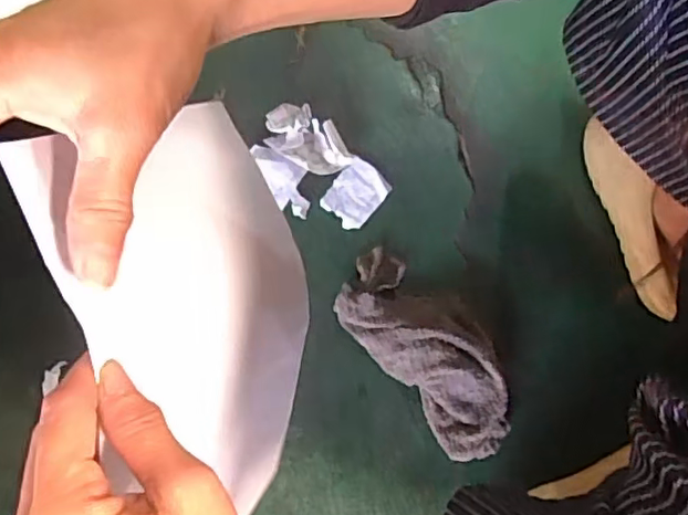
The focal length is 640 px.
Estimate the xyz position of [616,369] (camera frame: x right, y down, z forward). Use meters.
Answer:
(0.263, 0.108, 0.619)

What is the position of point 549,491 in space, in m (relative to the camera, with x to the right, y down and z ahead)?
(0.187, 0.213, 0.586)

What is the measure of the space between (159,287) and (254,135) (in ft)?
1.249

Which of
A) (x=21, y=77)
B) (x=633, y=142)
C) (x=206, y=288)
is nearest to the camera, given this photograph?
(x=21, y=77)

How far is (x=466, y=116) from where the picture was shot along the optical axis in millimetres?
721

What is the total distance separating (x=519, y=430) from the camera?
0.610m

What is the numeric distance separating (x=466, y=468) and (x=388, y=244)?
0.233 metres

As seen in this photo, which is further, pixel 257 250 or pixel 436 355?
pixel 436 355

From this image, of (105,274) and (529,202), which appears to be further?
(529,202)

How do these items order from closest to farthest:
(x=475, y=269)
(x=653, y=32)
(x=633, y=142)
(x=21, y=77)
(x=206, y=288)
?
(x=21, y=77) → (x=206, y=288) → (x=653, y=32) → (x=633, y=142) → (x=475, y=269)

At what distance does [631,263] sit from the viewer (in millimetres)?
683

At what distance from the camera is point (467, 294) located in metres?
0.649

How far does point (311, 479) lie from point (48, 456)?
422 millimetres

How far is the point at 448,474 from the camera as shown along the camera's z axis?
1.982ft

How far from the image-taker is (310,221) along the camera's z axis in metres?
0.674

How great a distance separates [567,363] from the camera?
2.060ft

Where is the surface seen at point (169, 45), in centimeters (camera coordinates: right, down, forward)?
(-5.8, -7.0, 21.2)

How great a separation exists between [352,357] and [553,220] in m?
0.261

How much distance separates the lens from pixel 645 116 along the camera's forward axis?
536 millimetres

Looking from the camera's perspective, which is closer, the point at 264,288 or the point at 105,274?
the point at 105,274

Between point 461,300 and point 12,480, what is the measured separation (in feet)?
1.524

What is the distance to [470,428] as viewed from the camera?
594 mm

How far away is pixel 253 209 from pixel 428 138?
0.382 meters
